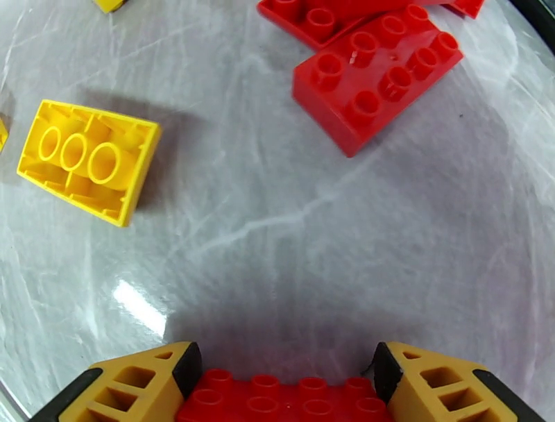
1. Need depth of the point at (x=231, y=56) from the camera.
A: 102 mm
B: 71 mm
A: 102 mm
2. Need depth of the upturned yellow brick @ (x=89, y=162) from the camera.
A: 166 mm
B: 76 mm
B: 76 mm
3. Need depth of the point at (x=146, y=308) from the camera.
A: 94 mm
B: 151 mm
A: 94 mm
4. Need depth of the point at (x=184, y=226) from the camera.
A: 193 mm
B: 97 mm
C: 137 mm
B: 97 mm
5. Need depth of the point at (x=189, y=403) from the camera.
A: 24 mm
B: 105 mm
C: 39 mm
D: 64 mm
D: 64 mm
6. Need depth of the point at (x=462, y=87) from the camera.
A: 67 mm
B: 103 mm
B: 103 mm
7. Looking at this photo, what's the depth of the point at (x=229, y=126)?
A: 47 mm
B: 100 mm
B: 100 mm
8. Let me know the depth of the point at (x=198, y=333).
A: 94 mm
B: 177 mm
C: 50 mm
A: 94 mm
